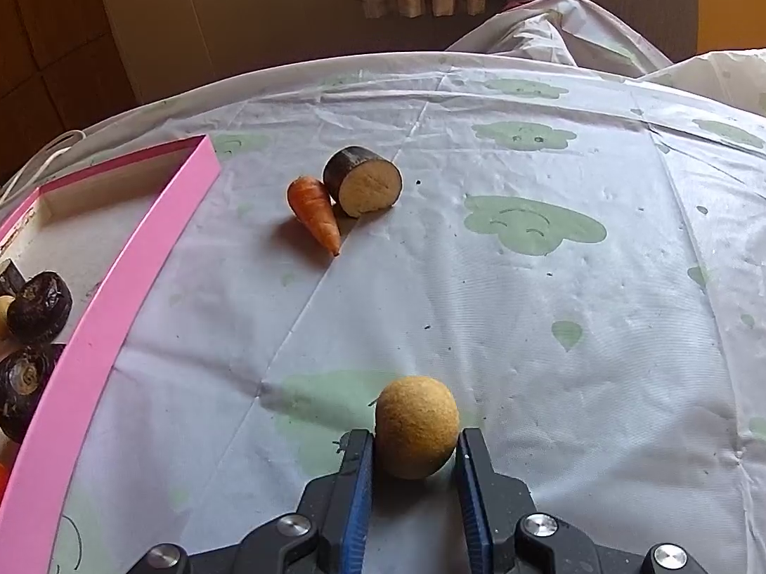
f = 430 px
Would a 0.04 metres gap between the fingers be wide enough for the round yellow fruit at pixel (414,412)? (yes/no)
Yes.
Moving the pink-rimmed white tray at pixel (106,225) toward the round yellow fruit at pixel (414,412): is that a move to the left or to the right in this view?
right
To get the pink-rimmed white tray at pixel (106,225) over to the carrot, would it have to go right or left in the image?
right
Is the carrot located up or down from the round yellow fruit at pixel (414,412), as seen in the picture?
up
